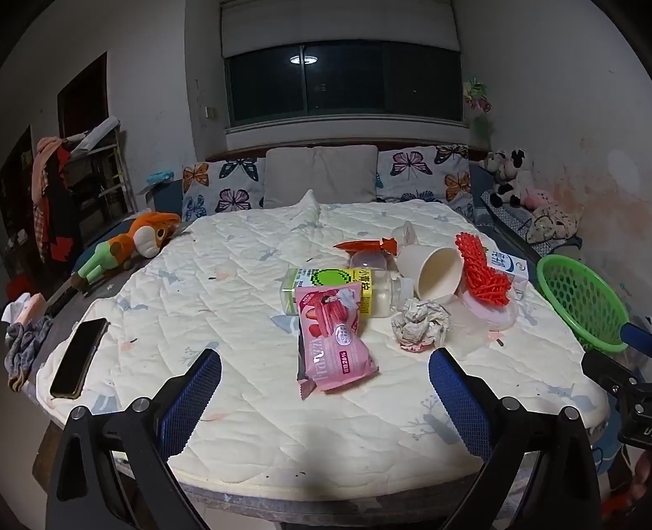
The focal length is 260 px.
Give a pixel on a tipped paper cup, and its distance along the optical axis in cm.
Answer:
[433, 274], 31.0 cm

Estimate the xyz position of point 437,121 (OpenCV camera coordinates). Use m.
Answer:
(0.924, -1.206, 1.753)

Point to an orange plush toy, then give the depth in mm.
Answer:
(132, 245), 492 mm

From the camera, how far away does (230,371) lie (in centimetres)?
25.0

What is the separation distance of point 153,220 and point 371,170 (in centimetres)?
102.5

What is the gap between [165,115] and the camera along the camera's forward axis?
50.18 inches

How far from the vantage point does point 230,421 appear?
19.7 centimetres

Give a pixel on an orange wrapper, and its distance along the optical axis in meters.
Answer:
(365, 245), 0.362 meters

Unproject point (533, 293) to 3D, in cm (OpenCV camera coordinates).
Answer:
(34.2, 4.1, 31.8)

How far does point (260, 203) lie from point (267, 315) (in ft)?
3.621

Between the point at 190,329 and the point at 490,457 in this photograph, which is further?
the point at 190,329

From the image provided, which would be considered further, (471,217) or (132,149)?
(132,149)

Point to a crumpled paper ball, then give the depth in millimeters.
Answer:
[421,324], 243 millimeters

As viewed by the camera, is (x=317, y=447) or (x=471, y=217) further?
(x=471, y=217)

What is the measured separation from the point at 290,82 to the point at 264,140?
58.3 centimetres

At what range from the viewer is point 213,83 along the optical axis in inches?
60.23

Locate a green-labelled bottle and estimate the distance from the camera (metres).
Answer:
(330, 277), 0.319 metres

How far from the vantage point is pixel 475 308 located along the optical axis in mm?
304

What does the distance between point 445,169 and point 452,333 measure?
118.4 cm

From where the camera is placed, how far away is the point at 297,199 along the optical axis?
49.79 inches

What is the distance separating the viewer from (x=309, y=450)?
0.173 metres

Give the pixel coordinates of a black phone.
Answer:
(79, 357)

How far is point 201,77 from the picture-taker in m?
1.333
